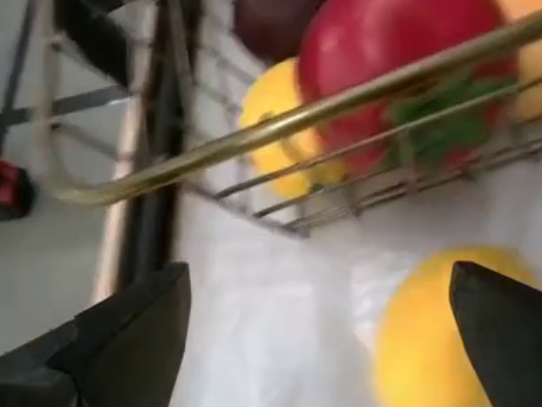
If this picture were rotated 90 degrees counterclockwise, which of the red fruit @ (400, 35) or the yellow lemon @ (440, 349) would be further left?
The red fruit
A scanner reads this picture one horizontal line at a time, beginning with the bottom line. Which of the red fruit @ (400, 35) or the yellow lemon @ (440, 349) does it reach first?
The yellow lemon
